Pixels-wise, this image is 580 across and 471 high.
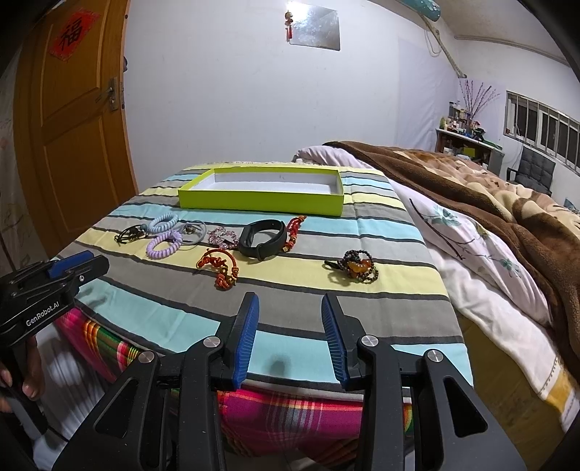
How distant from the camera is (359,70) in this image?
1.283 m

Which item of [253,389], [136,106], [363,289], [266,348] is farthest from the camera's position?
[136,106]

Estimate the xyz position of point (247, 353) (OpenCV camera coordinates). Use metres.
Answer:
(-0.017, 0.046, 0.085)

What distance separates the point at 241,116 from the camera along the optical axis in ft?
4.156

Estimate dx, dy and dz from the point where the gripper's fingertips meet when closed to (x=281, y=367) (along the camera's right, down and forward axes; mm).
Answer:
(-6, 51, 10)

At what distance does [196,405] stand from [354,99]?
187.4 centimetres

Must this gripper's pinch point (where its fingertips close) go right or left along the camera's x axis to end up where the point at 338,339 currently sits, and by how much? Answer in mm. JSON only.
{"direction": "right", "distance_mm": 19}

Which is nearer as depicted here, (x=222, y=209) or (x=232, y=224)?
(x=232, y=224)

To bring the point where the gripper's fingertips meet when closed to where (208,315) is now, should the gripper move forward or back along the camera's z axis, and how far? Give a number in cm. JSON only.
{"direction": "forward", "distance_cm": 4.8}

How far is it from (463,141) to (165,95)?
2.798 meters

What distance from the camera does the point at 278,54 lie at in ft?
3.564

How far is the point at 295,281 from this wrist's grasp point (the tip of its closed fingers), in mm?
90

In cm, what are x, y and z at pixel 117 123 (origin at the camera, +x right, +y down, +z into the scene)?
(-85.1, -59.9, 74.7)

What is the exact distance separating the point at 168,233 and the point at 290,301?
0.665 ft

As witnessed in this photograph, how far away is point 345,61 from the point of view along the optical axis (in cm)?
121.9

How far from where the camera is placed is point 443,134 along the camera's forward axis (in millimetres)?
1814

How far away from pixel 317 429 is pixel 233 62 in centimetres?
161.5

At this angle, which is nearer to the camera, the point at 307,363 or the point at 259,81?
the point at 307,363

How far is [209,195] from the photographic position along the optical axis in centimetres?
34.4

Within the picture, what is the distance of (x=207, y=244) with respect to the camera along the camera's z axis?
10.85 inches

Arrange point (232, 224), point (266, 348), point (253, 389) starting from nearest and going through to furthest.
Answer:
point (253, 389)
point (266, 348)
point (232, 224)

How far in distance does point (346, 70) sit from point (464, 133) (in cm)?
156.5

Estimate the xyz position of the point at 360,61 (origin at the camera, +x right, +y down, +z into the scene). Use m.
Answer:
(0.563, -1.421, 1.238)

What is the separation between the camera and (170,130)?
115.9cm

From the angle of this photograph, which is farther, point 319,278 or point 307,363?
point 319,278

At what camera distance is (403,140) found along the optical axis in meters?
1.764

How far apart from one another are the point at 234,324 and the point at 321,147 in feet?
2.814
